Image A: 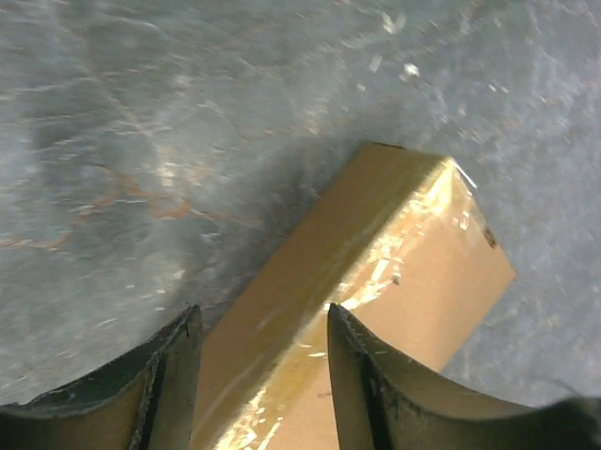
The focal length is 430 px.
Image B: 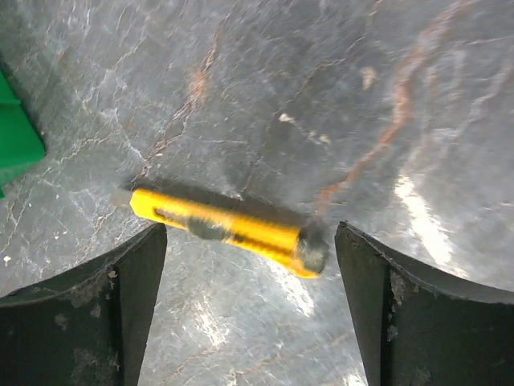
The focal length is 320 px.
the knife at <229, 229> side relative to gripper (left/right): Left
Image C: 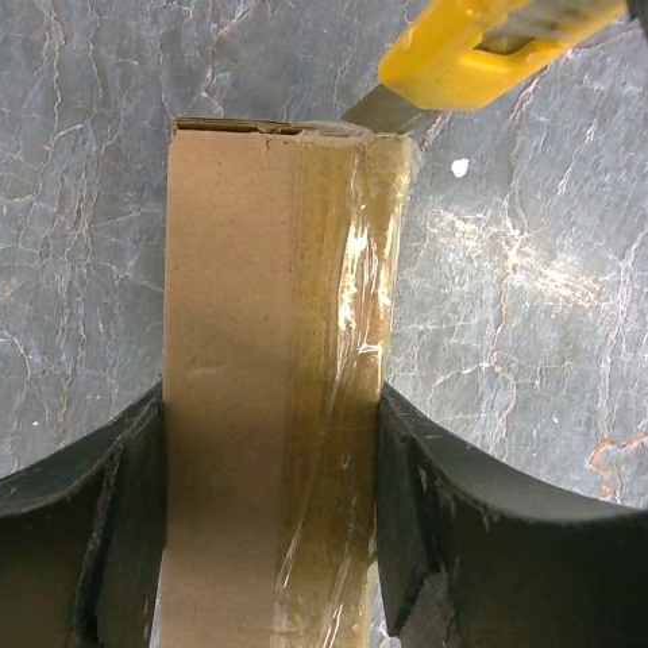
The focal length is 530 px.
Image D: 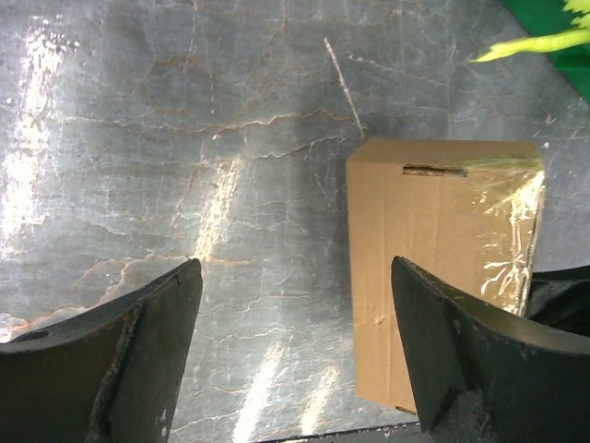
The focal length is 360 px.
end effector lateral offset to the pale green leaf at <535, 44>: 118 mm to the right
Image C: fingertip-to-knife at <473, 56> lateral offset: 31 mm to the right
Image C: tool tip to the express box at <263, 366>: 31 mm
